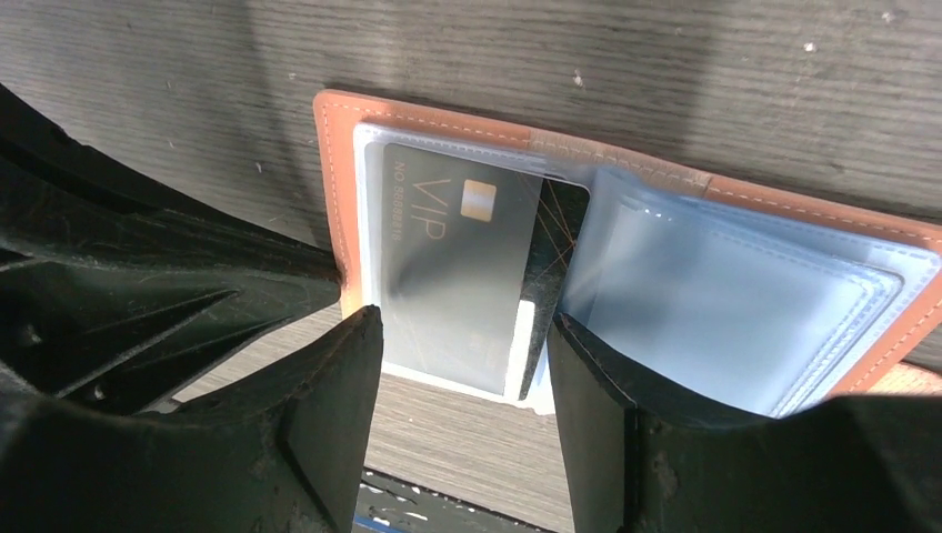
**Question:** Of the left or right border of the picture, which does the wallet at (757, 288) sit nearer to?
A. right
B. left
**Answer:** A. right

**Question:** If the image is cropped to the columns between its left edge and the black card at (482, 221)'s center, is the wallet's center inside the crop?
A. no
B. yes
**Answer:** A. no

